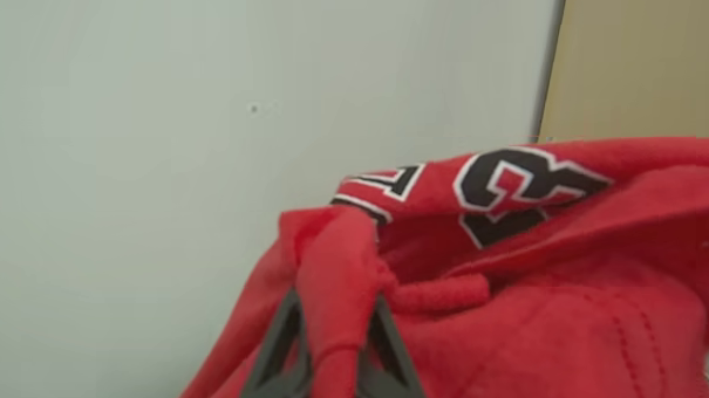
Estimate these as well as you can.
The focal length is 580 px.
(1) Of the spot at (x=117, y=365) and the spot at (x=399, y=137), which lies nearer to the camera?
Solution: The spot at (x=117, y=365).
(2) Find the depth of the spot at (x=154, y=310). Report lengths in cm.
Solution: About 58.3 cm.
(3) Please estimate how far the spot at (x=117, y=365) lies from the spot at (x=43, y=270). Report lengths in cm.
Solution: About 14.0 cm.
(4) I want to know how far the spot at (x=103, y=350) is from the camera. Report lengths in cm.
Solution: About 54.1 cm.
(5) Estimate depth: the spot at (x=43, y=270). Report lengths in cm.
Solution: About 47.4 cm.
(6) Find the distance between the spot at (x=136, y=160) and the camera. Report lengths in cm.
Solution: About 52.8 cm.
(7) Say the depth of the spot at (x=131, y=320). Report lengths in cm.
Solution: About 56.2 cm.
(8) what is distance between the spot at (x=154, y=310) and the spot at (x=131, y=320)
Report lengths in cm.
Solution: About 2.7 cm.
